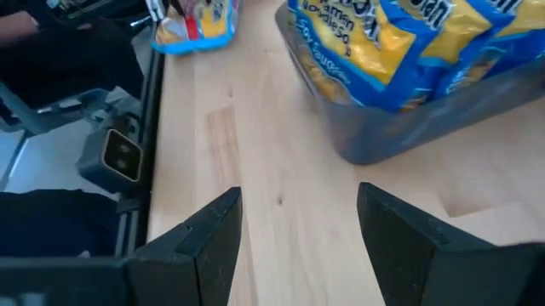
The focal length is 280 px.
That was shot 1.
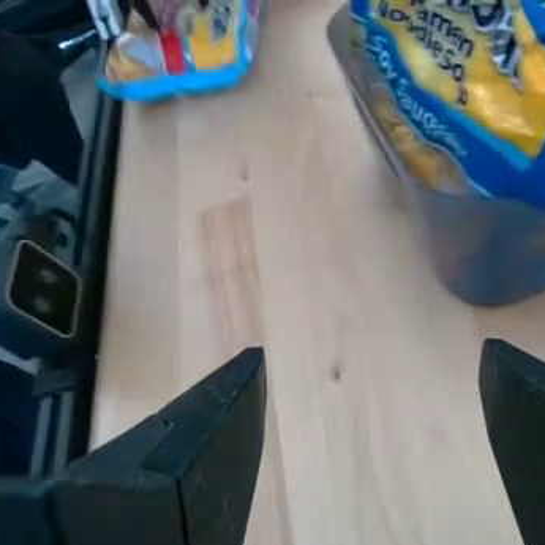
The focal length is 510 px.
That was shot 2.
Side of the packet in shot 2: right.
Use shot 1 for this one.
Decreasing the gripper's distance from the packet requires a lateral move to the right.
